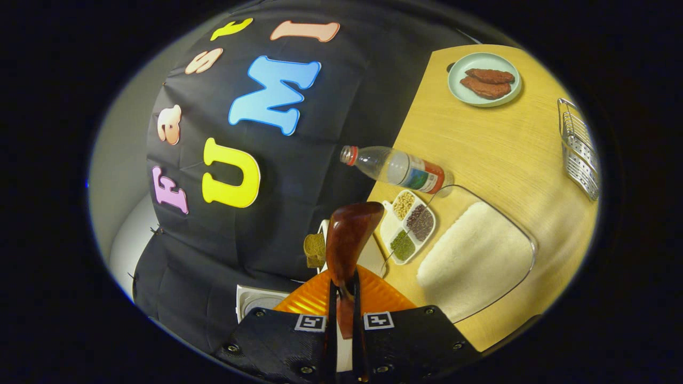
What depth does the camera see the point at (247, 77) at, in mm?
around 460 mm
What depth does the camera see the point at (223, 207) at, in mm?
around 741 mm
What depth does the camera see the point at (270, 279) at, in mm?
around 1003 mm
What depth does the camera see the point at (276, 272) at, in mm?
around 1031 mm
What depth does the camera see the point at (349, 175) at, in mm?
around 729 mm
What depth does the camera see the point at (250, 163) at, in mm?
around 660 mm
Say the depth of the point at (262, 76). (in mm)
around 465 mm
